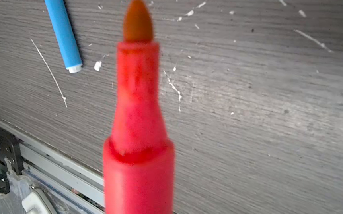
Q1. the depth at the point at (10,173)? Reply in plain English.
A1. The point at (10,173) lies at roughly 38.3 centimetres from the camera.

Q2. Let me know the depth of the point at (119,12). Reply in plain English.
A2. In this image, the depth of the point at (119,12) is roughly 20.3 centimetres.

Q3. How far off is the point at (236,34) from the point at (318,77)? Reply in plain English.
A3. From the point at (318,77) to the point at (236,34) it is 5.0 centimetres.

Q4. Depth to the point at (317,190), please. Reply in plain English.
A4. The depth of the point at (317,190) is 17.8 centimetres.

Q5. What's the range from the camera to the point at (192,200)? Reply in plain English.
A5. From the viewpoint of this photo, the point at (192,200) is 23.4 centimetres away.

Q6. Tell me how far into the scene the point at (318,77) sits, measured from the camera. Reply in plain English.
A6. From where the picture was taken, the point at (318,77) is about 15.6 centimetres away.

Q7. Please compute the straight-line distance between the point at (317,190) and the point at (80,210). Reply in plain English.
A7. Going straight from the point at (317,190) to the point at (80,210) covers 26.4 centimetres.

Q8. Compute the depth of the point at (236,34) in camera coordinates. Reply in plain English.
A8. The camera sees the point at (236,34) at a depth of 16.9 centimetres.

